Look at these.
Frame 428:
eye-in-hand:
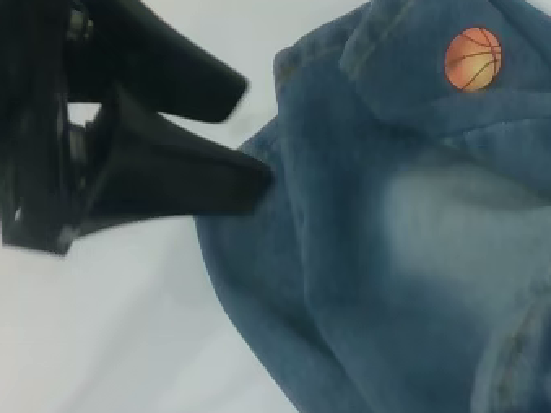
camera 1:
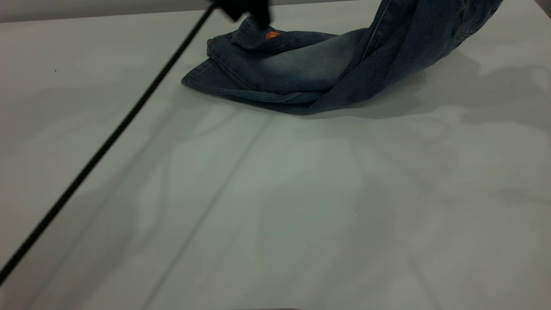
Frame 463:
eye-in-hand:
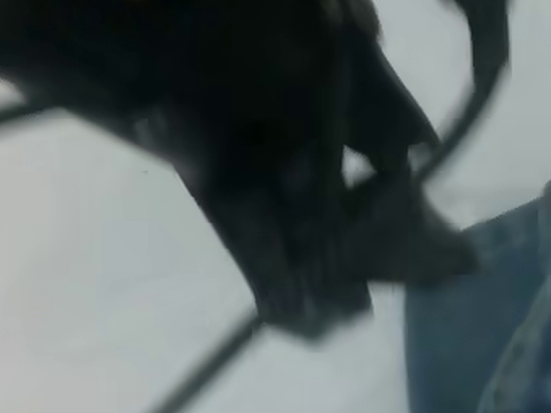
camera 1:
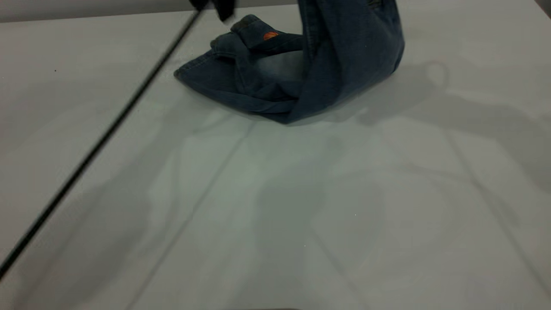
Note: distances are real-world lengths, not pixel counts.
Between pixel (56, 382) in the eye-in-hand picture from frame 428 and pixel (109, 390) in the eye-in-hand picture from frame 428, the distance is 5 cm.
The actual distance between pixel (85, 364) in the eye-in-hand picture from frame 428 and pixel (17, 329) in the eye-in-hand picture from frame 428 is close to 7 cm.
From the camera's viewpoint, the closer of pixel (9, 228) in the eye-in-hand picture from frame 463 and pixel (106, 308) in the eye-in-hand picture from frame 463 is pixel (106, 308) in the eye-in-hand picture from frame 463.
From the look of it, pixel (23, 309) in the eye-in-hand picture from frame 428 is 62 cm from the camera.
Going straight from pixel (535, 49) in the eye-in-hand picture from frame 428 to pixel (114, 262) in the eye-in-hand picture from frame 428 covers 28 cm.
